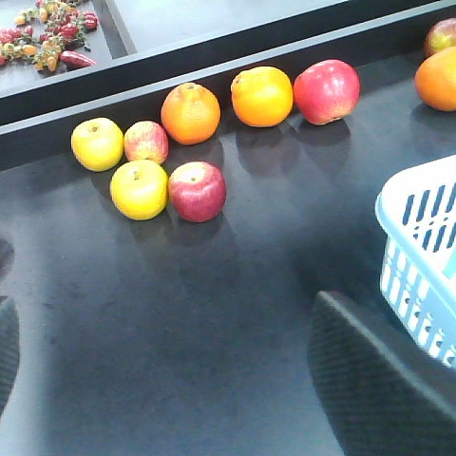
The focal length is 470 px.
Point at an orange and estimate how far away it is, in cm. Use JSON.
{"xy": [447, 78], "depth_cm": 66.5}
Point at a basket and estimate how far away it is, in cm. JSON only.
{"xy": [427, 204], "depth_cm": 46.2}
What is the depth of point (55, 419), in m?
0.492
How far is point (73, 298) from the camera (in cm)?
59.2
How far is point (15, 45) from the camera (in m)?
1.065
